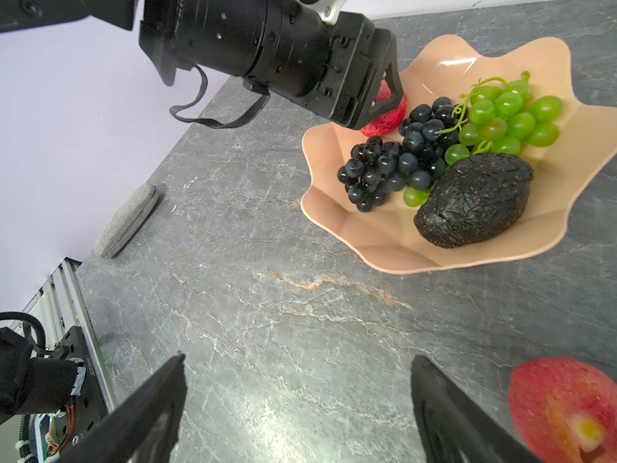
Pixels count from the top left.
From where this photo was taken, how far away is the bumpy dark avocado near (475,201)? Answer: 18.5 cm from the camera.
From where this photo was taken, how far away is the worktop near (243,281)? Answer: 34.1 cm from the camera.
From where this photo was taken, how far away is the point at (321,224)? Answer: 25.0 cm from the camera.
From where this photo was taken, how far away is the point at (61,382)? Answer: 34.3 cm from the camera.
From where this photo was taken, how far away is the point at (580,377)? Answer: 15.3 cm from the camera.
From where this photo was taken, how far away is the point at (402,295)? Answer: 25.5 cm from the camera.
